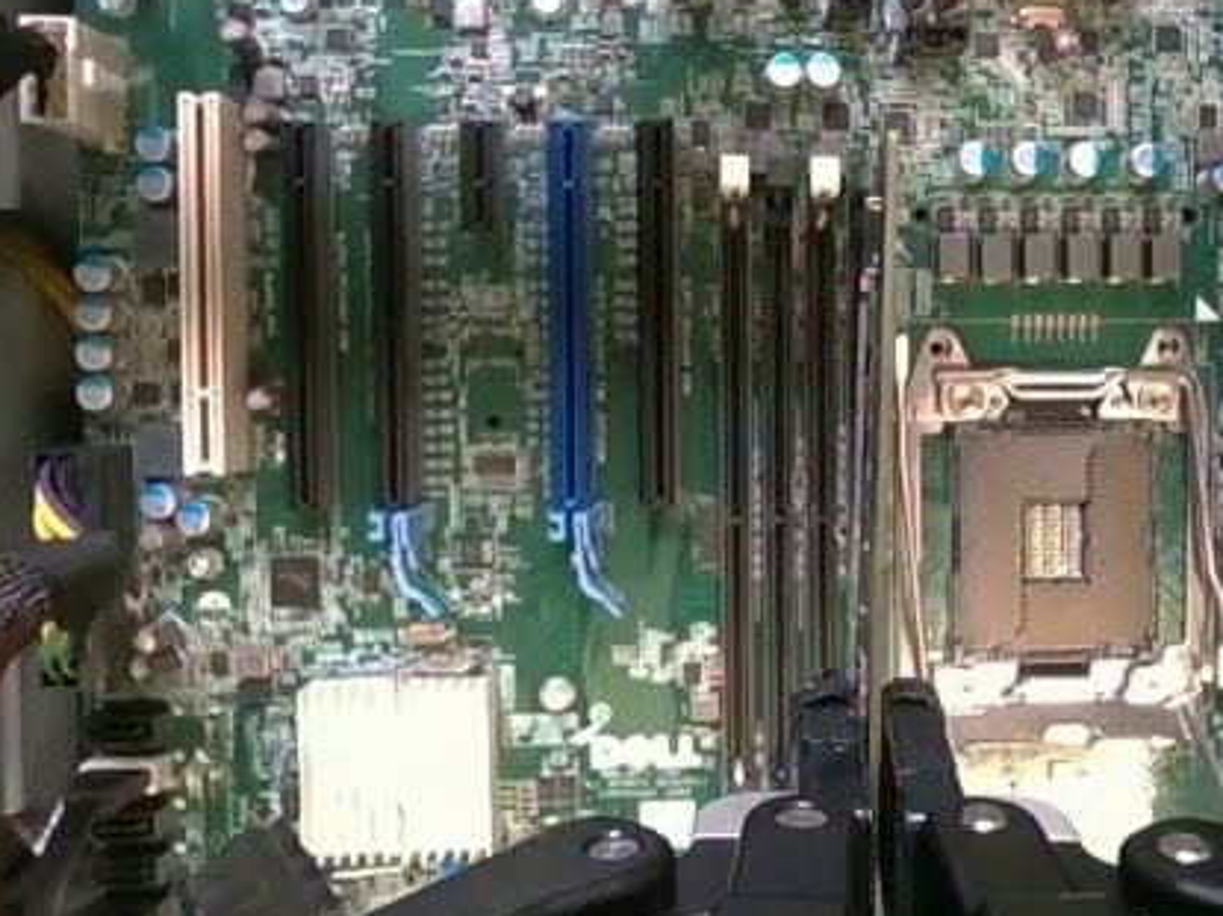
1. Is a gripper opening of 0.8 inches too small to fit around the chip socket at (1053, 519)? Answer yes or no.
Yes
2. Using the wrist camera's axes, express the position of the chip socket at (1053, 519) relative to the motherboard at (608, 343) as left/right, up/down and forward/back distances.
4.2 inches right, then 1.7 inches down, then 0.2 inches forward
